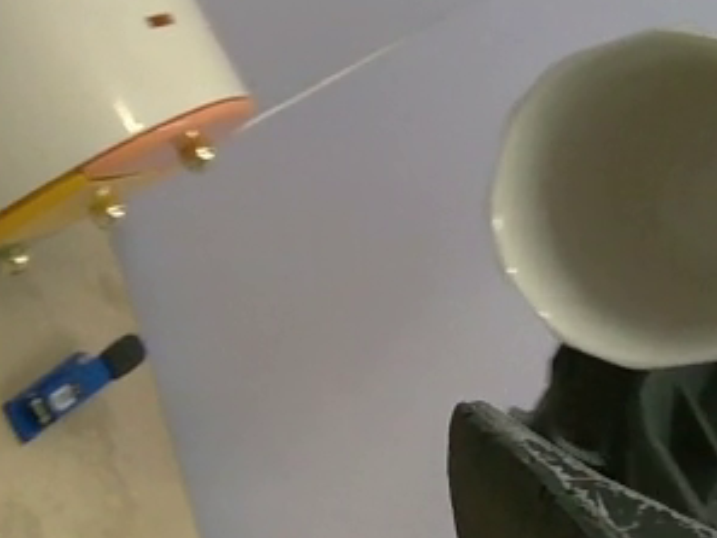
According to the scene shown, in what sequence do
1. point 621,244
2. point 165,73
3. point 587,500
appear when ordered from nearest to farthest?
point 587,500
point 621,244
point 165,73

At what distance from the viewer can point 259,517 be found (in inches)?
34.39

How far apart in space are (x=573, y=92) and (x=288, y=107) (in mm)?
767

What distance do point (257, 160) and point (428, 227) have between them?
0.205m

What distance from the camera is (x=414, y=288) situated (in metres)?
0.902

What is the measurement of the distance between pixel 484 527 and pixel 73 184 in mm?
422

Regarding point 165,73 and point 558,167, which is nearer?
point 558,167

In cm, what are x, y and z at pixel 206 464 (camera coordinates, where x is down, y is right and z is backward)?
(19.0, -14.9, -90.3)

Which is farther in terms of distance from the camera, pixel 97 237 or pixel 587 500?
pixel 97 237

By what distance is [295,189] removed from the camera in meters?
0.970

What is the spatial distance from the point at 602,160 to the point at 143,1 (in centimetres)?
34.8

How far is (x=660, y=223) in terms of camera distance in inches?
10.51

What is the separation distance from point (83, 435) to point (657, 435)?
54.5 cm

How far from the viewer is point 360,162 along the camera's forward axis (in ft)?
3.143

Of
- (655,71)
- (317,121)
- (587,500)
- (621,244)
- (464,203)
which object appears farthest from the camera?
(317,121)

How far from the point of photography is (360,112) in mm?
976

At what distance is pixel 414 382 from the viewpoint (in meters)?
0.874

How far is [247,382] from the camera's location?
3.010 ft

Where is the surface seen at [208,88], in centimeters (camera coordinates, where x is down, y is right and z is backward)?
(-10.6, -8.8, -54.5)

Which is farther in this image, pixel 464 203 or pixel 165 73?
pixel 464 203

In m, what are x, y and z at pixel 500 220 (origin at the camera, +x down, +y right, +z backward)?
(-0.013, 0.038, -0.265)

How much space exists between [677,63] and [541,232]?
56mm

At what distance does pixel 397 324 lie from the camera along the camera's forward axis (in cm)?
89.5
